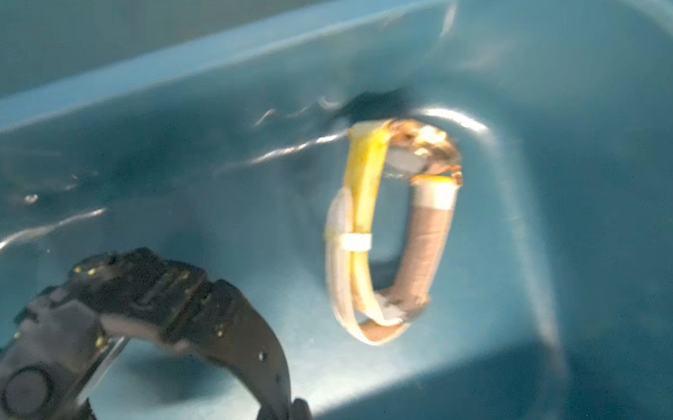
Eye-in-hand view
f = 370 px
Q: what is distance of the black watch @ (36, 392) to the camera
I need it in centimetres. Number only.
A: 6.7
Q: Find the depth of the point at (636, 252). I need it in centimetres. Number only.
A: 11.5
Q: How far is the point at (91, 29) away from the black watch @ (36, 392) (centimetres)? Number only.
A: 11.0
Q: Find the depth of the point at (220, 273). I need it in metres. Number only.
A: 0.123
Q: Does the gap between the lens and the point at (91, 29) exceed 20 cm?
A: No
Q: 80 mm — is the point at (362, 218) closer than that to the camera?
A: No
